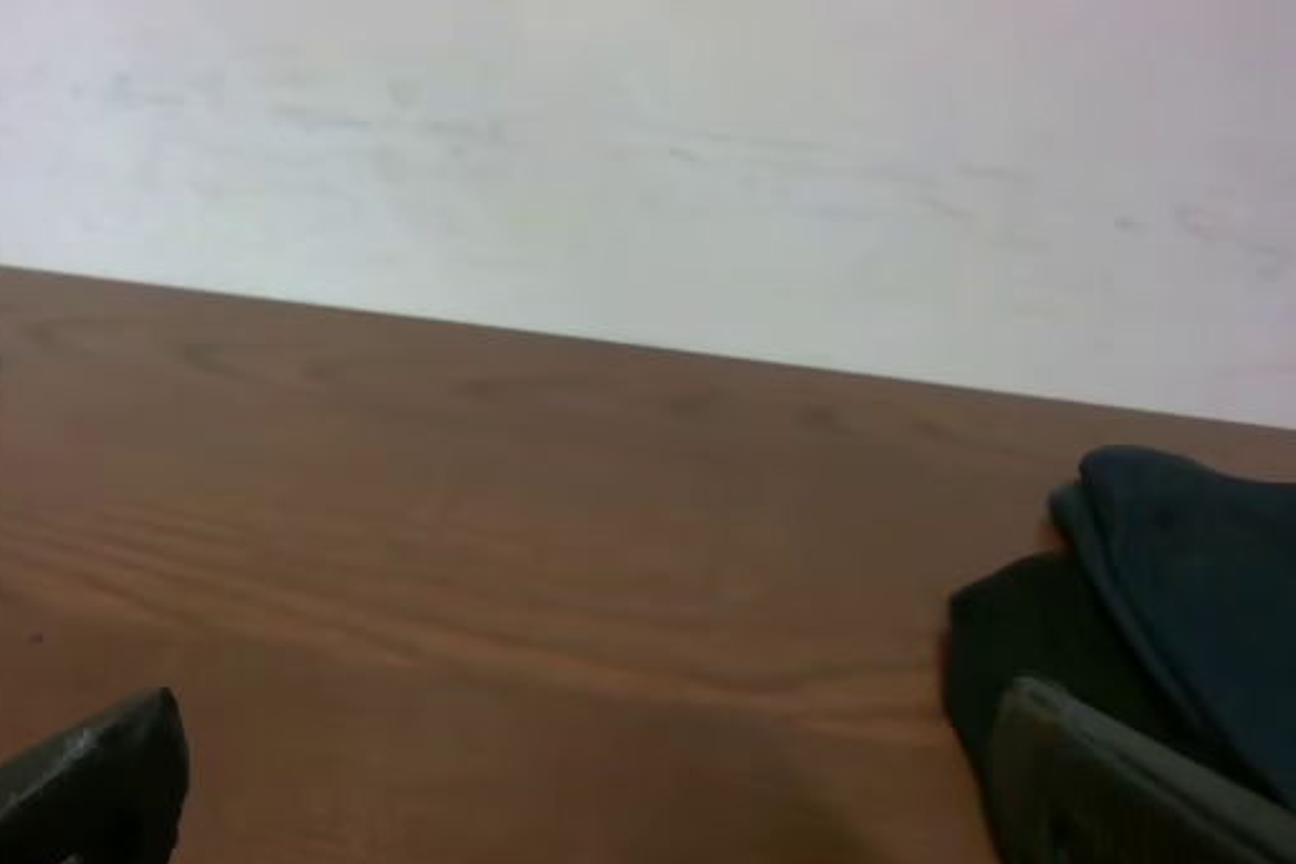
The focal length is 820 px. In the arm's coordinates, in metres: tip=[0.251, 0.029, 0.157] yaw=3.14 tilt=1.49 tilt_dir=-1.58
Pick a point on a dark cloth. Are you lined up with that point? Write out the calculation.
Dark cloth: at (1241, 567)
Spot straight below the gripper: below the image
Offset right in the image ≈ 0.290 m
Offset up in the image ≈ 0.216 m
Image right, in the arm's axes = (cos(yaw), sin(yaw)) = (cos(3.14), sin(3.14)) = (-1.000, 0.002)
Image up, in the arm's axes = (-sin(yaw), cos(yaw)) = (-0.002, -1.000)
Move = offset right * image right + offset up * image up = 0.290 * (-1.000, 0.002) + 0.216 * (-0.002, -1.000) = (-0.290, -0.215) m
Target = tip + move = (0.251, 0.029) + (-0.290, -0.215) = (-0.039, -0.186) m
Distance to move = sqrt((-0.290)^2 + (-0.215)^2) = 0.361 m
Lined up (within 0.02 m)? 0.361 >= 0.02, so no
